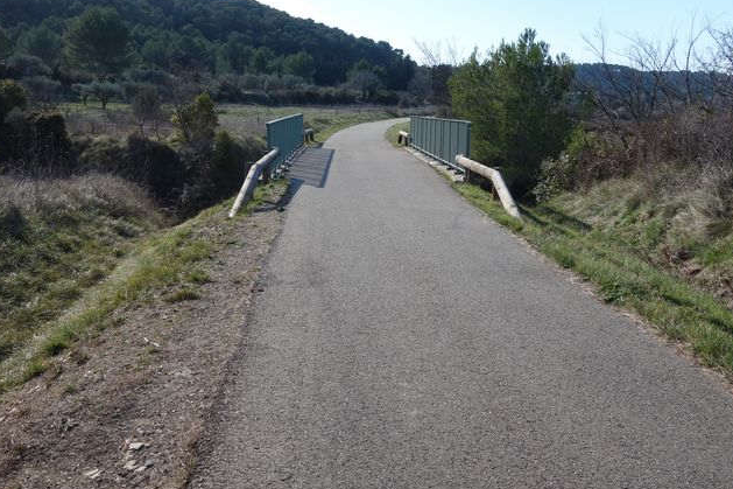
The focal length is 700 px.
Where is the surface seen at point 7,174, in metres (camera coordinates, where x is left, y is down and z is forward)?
(11.16, -2.17, 21.73)

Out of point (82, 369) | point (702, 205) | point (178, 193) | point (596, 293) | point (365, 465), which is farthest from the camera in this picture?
point (178, 193)

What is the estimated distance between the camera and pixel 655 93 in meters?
20.7

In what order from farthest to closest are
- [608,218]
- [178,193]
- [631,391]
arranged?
[178,193] → [608,218] → [631,391]

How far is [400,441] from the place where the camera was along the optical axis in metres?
4.40

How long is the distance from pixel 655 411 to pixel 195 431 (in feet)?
10.3

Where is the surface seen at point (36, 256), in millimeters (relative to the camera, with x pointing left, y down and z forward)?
(5763, 204, 12211)

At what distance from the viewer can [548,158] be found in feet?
69.8

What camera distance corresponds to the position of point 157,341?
21.5 feet

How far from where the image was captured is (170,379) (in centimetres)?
555

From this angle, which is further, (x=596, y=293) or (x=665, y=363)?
(x=596, y=293)

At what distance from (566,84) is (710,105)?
6.40 meters

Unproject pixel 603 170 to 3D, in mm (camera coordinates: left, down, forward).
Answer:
(-5881, -1825, 17540)

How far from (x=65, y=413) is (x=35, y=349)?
9.18 feet

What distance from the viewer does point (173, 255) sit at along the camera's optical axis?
1047 cm

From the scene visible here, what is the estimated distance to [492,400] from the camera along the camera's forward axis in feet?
16.5

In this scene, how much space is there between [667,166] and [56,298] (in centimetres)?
1192

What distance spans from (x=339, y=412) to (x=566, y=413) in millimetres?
1561

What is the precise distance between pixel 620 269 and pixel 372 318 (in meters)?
3.86

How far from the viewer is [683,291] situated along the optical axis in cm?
815

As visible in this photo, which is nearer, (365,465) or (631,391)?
(365,465)

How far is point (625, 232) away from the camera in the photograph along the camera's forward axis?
1338 centimetres

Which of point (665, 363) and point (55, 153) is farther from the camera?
point (55, 153)
